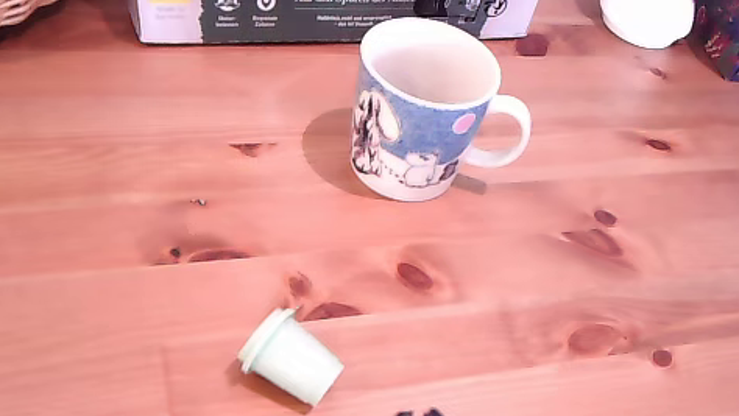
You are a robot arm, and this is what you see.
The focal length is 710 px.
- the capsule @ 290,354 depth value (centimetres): 33
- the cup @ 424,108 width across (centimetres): 10
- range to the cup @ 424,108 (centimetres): 38
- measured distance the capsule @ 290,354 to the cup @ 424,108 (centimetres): 15
